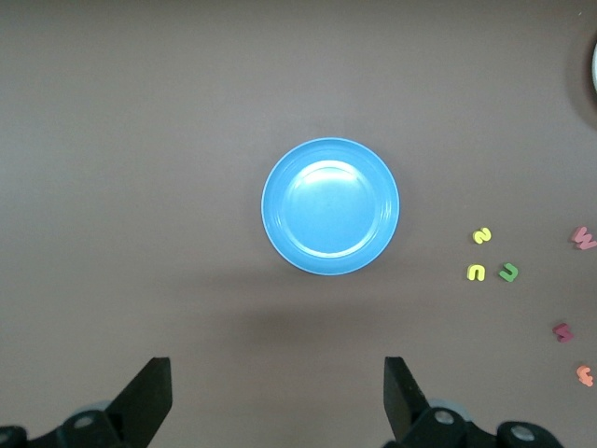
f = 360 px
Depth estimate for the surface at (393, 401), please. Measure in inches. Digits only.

5

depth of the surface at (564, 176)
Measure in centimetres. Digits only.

54

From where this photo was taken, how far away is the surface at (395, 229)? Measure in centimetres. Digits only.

52

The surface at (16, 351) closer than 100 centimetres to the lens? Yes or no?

Yes.

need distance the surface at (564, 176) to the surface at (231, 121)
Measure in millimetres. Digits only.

504

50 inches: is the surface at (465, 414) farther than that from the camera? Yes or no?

No.

